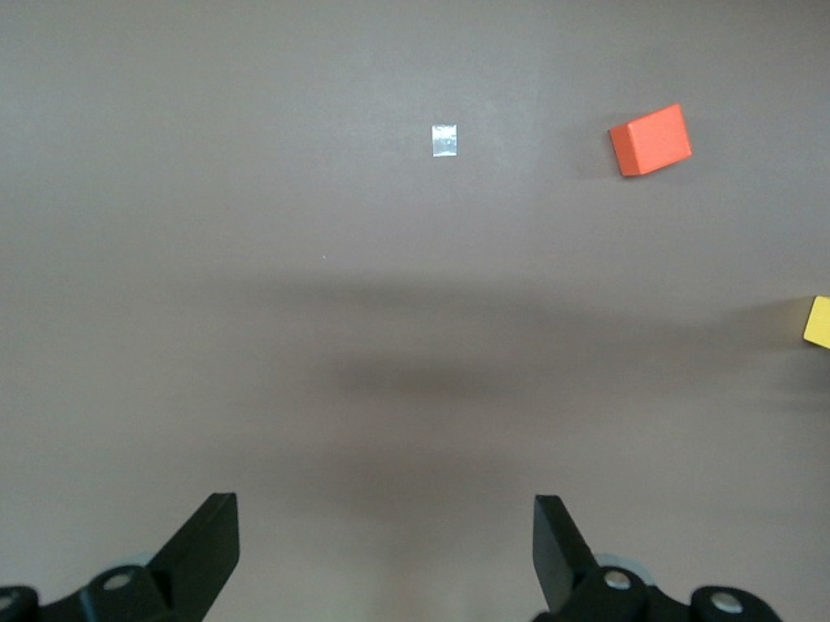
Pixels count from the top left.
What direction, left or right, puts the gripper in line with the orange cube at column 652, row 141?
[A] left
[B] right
[B]

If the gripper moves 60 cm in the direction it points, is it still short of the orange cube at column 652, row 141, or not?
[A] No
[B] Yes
[A]

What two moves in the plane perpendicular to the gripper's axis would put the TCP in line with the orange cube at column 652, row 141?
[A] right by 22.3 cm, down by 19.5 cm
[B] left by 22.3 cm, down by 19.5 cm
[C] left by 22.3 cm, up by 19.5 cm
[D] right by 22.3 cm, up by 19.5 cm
[D]

